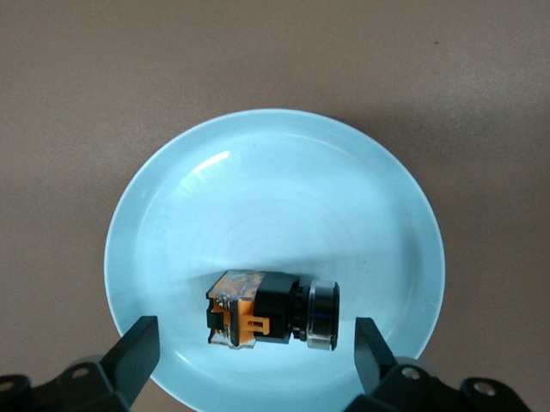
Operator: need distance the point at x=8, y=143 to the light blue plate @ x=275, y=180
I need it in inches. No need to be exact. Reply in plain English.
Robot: Roughly 6 inches.
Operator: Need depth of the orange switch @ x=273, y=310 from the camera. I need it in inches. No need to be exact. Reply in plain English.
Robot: 7 inches or so.
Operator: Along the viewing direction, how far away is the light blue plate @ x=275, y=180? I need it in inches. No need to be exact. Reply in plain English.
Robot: Somewhere near 7 inches.
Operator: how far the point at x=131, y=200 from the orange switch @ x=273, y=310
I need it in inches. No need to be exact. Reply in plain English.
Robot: They're about 4 inches apart.
